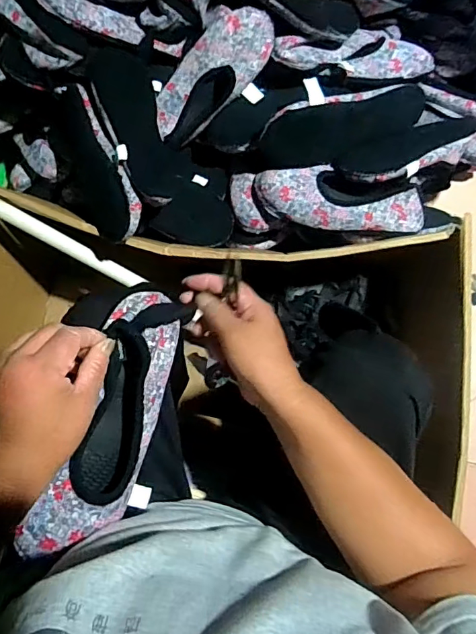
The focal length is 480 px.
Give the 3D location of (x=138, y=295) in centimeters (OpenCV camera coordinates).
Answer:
(-9.4, -2.0, 45.4)

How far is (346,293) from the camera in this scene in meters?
0.882

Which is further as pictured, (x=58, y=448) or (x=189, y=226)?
(x=189, y=226)

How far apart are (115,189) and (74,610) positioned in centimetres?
51.4

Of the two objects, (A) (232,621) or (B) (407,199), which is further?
(B) (407,199)

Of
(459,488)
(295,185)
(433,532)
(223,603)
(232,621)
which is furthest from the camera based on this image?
(295,185)

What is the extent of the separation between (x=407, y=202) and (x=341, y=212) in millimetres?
107

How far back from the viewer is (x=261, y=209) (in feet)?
2.390

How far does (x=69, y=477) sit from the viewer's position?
415 millimetres

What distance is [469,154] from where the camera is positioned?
2.716ft

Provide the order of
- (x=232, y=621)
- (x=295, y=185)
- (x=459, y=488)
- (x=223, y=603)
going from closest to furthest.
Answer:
(x=232, y=621) → (x=223, y=603) → (x=459, y=488) → (x=295, y=185)

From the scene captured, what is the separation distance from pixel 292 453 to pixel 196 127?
0.529 meters

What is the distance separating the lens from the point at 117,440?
454mm

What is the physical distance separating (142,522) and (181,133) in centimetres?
56.2

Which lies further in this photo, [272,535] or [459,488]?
[459,488]

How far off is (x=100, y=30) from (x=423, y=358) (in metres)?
0.742

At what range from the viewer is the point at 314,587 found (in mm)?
344

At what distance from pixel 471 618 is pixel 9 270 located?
30.25 inches

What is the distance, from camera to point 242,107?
73.0 centimetres

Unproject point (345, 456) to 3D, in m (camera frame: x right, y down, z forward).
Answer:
(0.089, 0.116, 0.396)

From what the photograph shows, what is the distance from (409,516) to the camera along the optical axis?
39.7 centimetres

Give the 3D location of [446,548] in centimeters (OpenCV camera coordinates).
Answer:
(16.9, 18.8, 38.8)

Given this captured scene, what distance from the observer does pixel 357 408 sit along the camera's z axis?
0.463m
